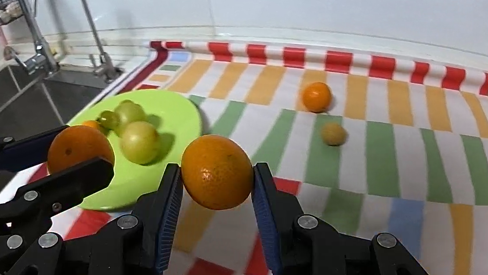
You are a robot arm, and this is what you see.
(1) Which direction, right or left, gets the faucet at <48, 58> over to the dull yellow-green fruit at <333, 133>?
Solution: right
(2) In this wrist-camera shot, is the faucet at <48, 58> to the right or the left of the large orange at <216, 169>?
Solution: left
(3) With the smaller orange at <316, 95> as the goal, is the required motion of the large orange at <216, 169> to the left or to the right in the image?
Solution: right
